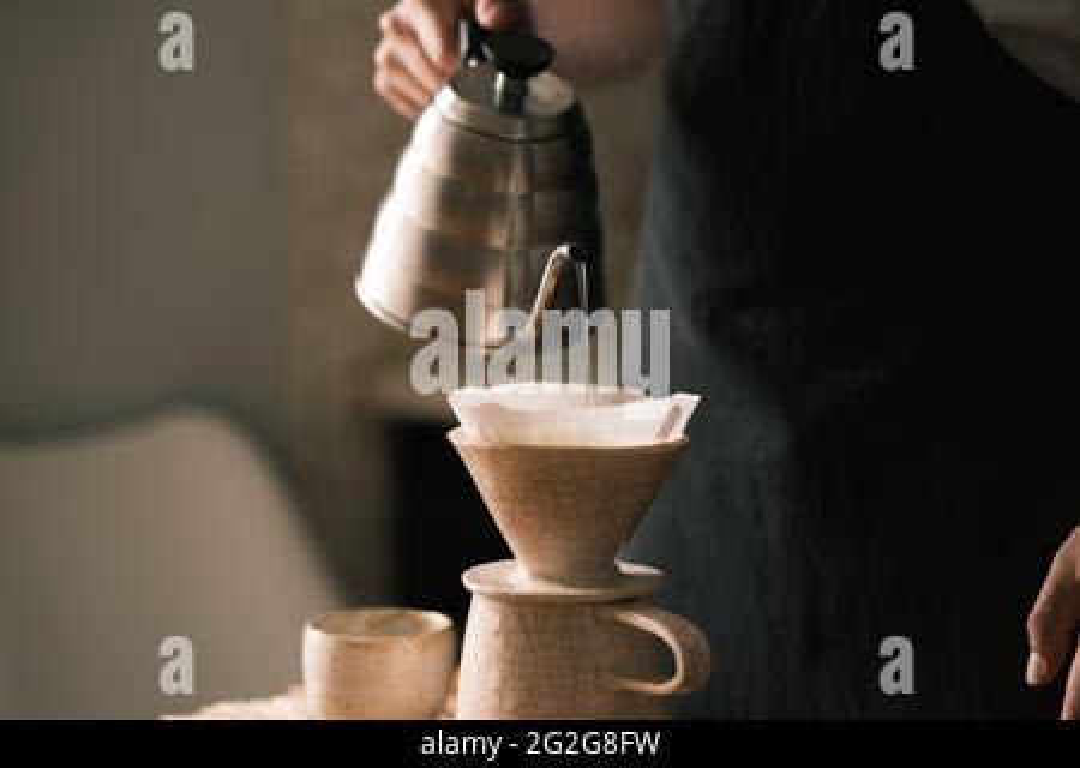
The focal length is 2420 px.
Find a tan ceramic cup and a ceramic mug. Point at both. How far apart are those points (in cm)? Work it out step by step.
Tan ceramic cup: at (378, 663), depth ≈ 125.3 cm
Ceramic mug: at (577, 661), depth ≈ 114.9 cm
Gap across the image ≈ 10.2 cm
Depth gap = 125.3 - 114.9 = 10.4 cm
Total distance = √(gap across the image² + depth gap²) = √(10.2² + 10.4²) = 14.6 cm
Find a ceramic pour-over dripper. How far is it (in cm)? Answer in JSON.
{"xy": [567, 502], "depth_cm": 114.6}
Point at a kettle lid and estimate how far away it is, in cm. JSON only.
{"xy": [510, 92], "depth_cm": 127.9}
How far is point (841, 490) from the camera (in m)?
1.441
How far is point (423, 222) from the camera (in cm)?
129.1
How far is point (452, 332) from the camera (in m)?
1.275
